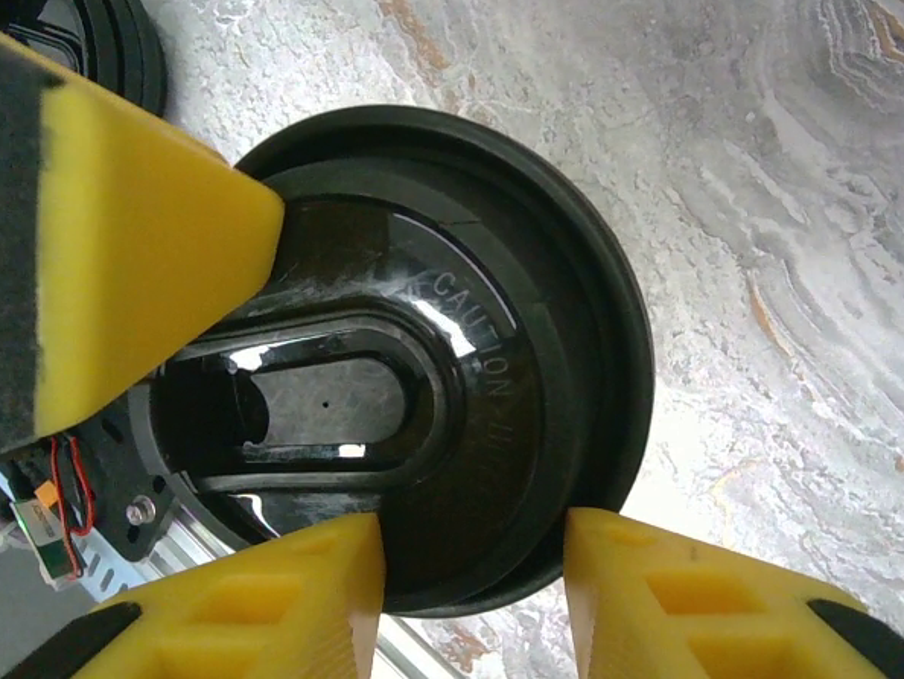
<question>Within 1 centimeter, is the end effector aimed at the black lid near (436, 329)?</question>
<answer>no</answer>
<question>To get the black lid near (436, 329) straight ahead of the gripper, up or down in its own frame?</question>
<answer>up</answer>
